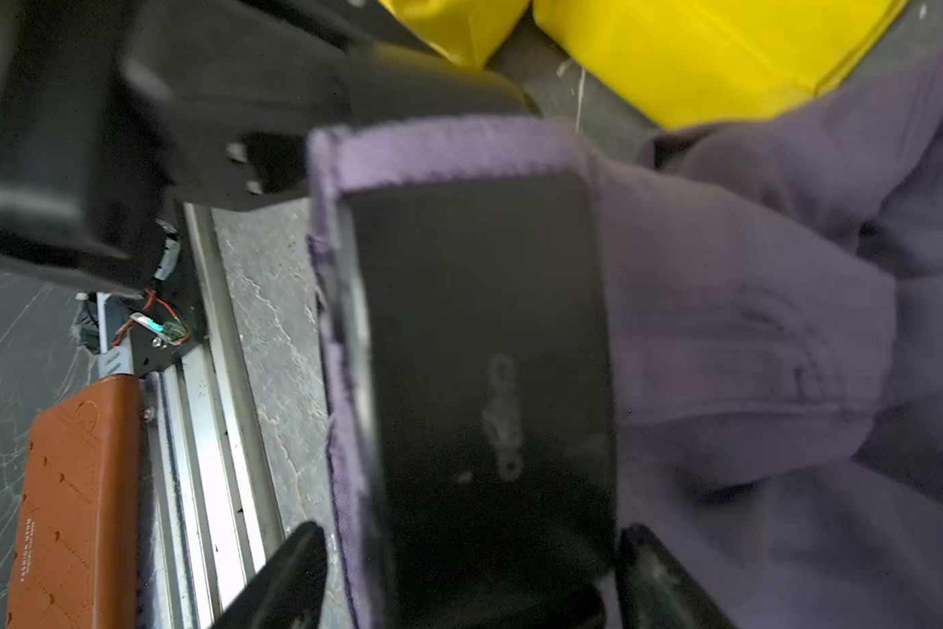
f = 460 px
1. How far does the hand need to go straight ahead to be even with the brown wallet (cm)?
About 10.7 cm.
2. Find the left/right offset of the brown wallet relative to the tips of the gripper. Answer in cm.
26.4 cm to the left, approximately.
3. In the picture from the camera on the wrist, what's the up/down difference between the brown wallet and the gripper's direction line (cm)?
Jog 22.4 cm down.
